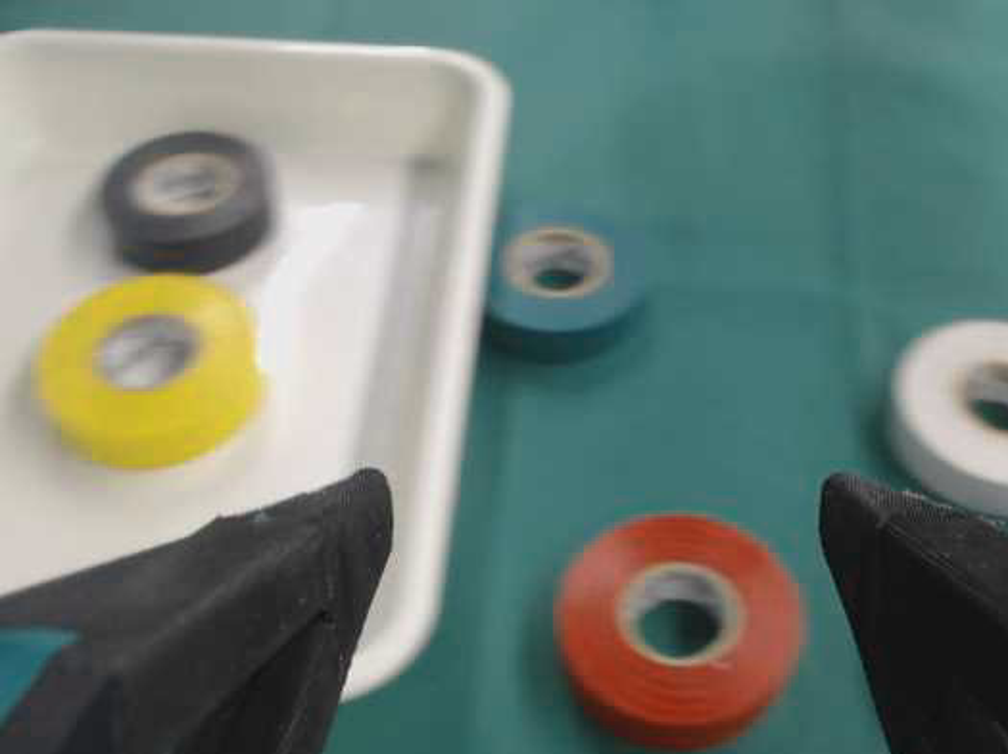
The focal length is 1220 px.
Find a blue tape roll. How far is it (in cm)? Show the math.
Location: (565, 273)
Opposite edges: (493, 278), (641, 297)
Size in the image = sqrt((641 - 493)**2 + (297 - 278)**2) = 149 px
True size ~ 5.6 cm
Depth = focal length * true size / size in the image = 1220 * 5.6 / 149 = 45.9 cm
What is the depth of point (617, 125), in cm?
54.3
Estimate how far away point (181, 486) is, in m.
0.42
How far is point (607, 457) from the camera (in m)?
0.43
